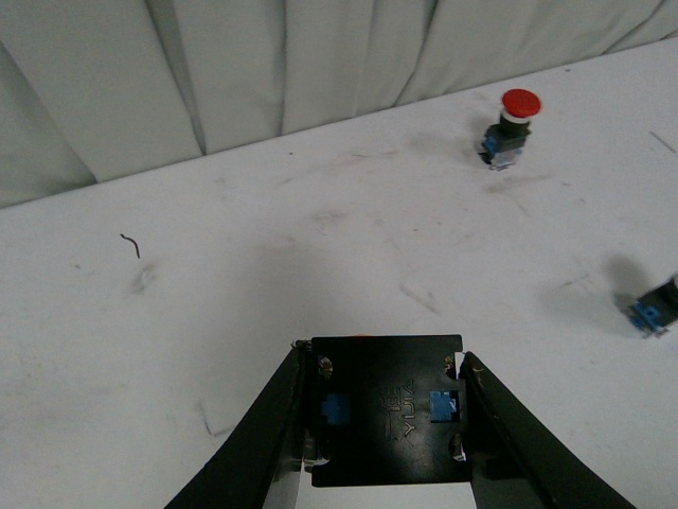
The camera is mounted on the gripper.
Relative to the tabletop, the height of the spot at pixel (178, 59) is twelve centimetres.
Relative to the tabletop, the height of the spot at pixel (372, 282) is zero centimetres.
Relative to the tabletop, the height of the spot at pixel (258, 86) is eight centimetres.
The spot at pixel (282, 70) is nine centimetres above the tabletop.
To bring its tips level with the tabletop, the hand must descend twenty-three centimetres.
